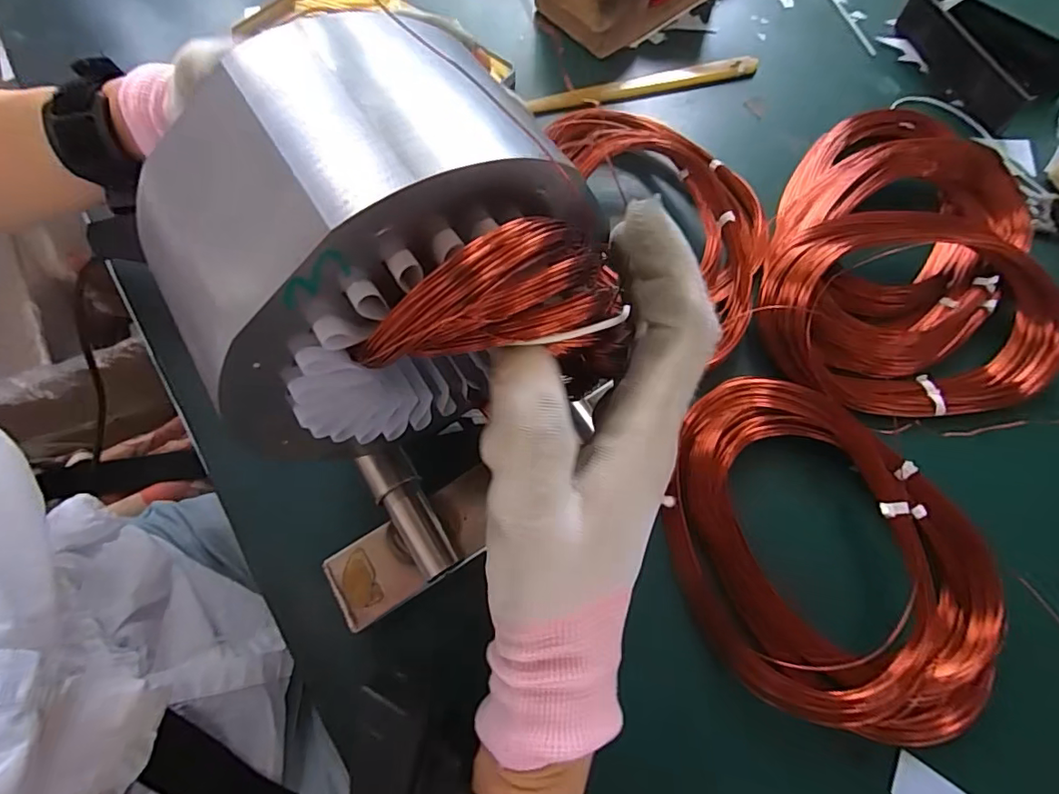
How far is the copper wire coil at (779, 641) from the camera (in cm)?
25.9
